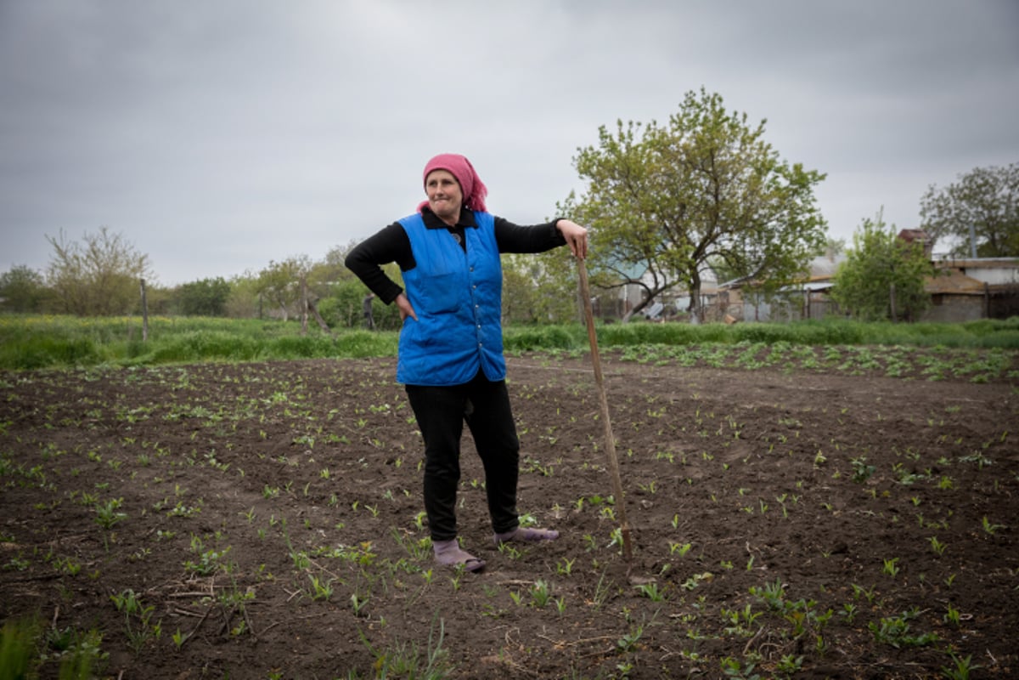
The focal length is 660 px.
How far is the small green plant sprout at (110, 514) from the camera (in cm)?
358.8
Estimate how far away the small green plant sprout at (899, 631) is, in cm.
235.5
